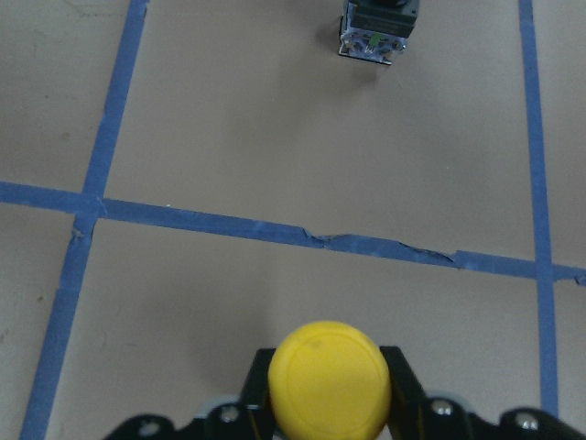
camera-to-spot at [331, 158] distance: 22.8 centimetres.
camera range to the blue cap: Not in view.
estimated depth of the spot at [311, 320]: 20.6 centimetres.
